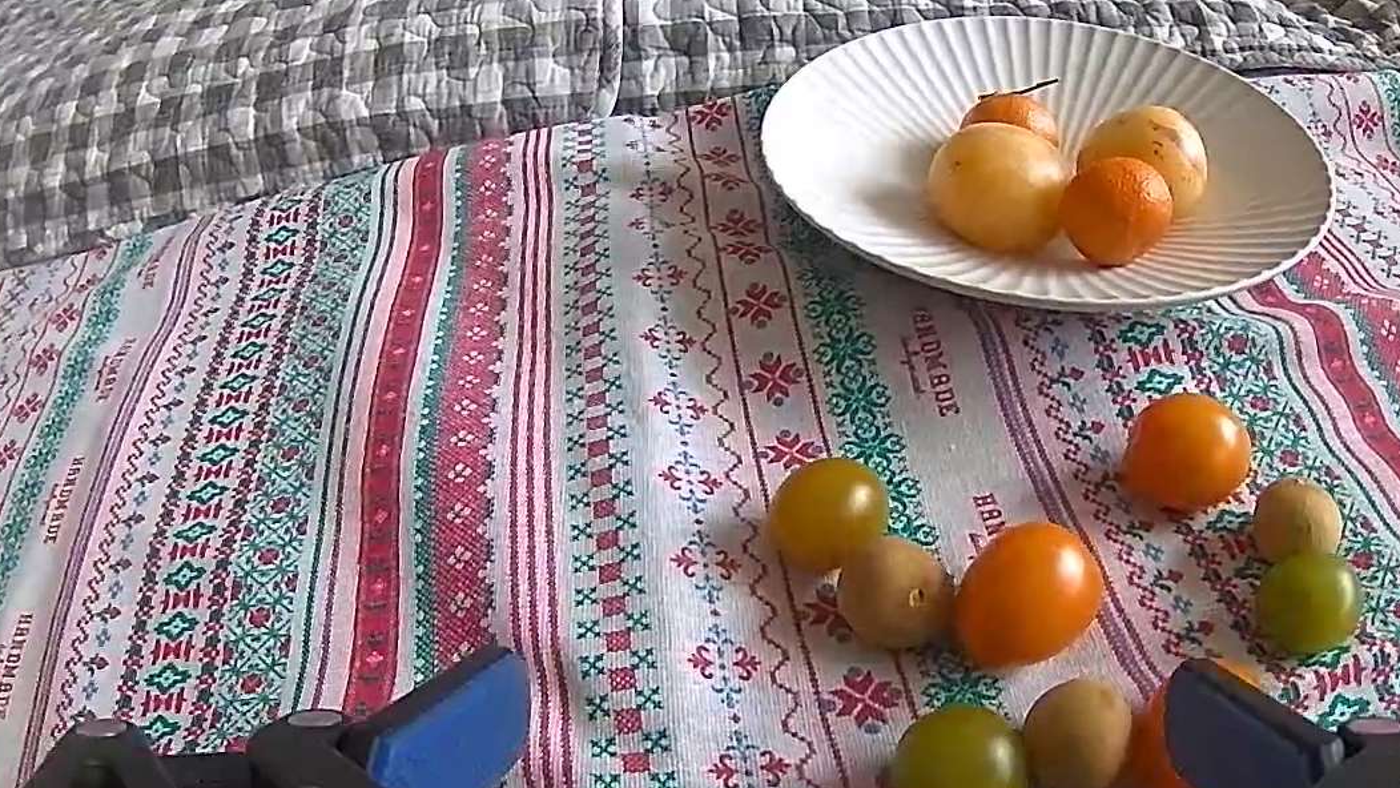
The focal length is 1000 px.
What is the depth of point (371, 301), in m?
0.34
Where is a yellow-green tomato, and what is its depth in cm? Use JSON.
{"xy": [961, 756], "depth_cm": 20.1}
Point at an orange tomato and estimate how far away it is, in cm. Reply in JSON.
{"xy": [1028, 600], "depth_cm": 22.6}
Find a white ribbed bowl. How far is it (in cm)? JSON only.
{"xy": [851, 137], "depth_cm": 37.6}
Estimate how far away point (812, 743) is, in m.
0.23
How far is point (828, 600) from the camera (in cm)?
25.7
